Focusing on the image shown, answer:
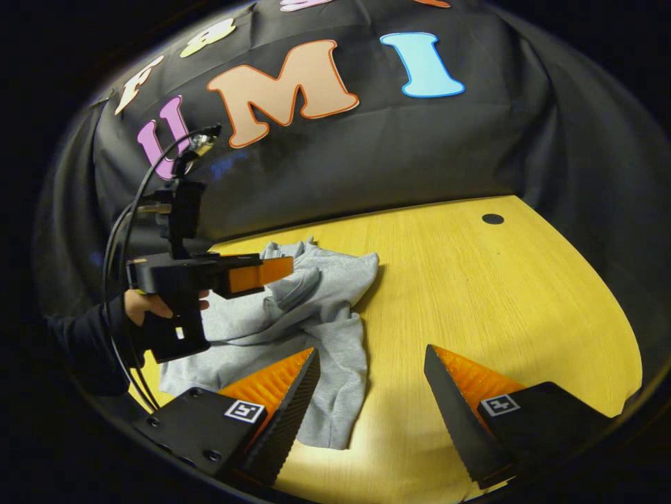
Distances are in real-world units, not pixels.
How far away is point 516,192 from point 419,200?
32.9cm

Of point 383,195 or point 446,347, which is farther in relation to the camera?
point 383,195

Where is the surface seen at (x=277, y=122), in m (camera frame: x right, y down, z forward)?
(-0.173, -0.398, 0.510)

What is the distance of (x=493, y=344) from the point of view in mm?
212

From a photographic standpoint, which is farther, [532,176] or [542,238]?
[532,176]

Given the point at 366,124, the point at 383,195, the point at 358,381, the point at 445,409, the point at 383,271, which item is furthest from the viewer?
the point at 383,195

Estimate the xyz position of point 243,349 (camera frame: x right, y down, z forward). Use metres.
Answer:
(-0.162, 0.183, 0.326)

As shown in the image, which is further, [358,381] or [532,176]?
[532,176]

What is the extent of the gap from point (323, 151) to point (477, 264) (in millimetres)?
491

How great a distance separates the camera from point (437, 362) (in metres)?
0.112

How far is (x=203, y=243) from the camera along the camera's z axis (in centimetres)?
81.5

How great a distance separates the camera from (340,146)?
54.0 centimetres

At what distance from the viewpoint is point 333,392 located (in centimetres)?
22.3

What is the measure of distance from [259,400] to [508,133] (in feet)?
2.495

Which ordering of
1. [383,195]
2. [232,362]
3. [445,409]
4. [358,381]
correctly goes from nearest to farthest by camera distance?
[445,409] < [358,381] < [232,362] < [383,195]

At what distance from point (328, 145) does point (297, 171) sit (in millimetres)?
121

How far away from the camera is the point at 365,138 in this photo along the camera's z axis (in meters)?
0.517

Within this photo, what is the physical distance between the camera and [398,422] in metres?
0.171

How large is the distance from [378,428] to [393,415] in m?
0.025

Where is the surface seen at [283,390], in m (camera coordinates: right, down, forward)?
(-0.029, 0.078, 0.092)

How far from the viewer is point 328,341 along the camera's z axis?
286mm

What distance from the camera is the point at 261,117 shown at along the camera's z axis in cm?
49.8

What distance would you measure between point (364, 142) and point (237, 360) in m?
0.615
